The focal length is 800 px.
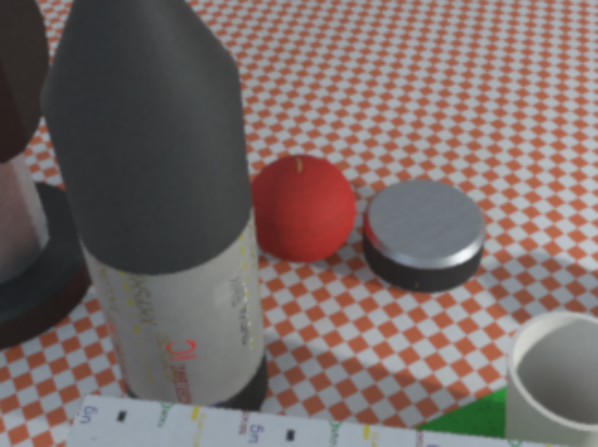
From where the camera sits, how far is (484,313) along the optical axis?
1.786 ft

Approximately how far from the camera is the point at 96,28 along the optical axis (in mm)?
301

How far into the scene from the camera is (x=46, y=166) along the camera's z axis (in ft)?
2.162

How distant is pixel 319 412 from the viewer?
1.630ft

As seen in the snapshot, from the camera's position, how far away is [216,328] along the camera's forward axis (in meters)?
0.411

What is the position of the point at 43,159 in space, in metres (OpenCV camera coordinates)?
(-0.217, -0.055, 0.666)

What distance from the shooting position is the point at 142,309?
15.38 inches

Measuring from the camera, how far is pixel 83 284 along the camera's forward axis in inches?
21.72

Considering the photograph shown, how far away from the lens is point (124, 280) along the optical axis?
377 mm

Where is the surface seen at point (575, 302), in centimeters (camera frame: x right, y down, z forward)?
(18.4, 5.2, 54.9)

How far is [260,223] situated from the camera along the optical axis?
1.773ft

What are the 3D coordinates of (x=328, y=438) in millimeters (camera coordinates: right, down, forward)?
(10, 77, 300)
